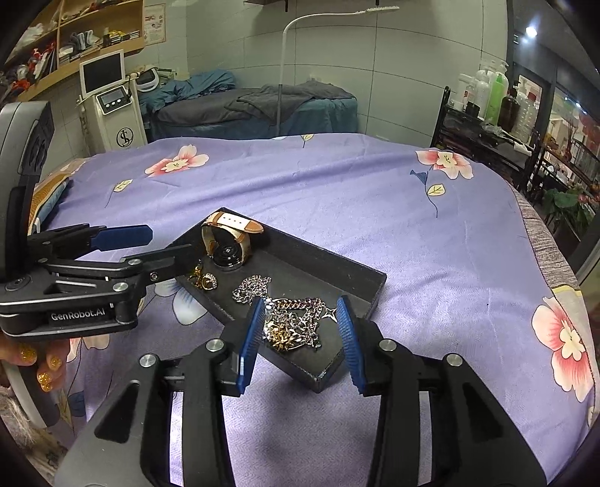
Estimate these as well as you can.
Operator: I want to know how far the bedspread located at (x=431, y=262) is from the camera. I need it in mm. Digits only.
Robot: 213
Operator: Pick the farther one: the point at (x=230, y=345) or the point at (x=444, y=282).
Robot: point at (x=444, y=282)
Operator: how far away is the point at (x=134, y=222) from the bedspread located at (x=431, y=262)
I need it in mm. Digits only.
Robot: 416
